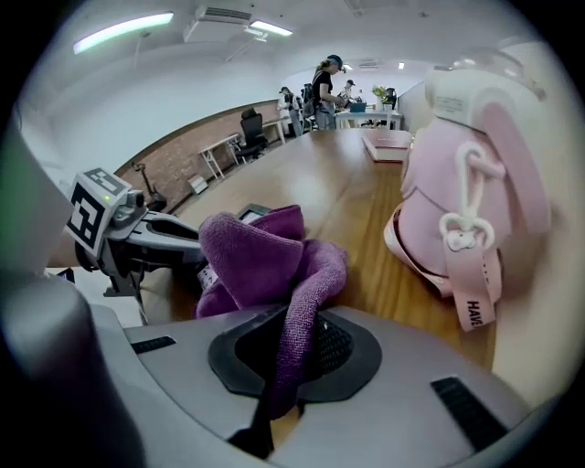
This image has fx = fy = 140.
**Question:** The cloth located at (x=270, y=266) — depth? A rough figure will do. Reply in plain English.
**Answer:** Roughly 10 cm.

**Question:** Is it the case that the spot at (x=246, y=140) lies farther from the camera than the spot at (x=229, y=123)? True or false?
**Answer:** false

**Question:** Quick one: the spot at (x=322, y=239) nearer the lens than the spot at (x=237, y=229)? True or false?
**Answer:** false

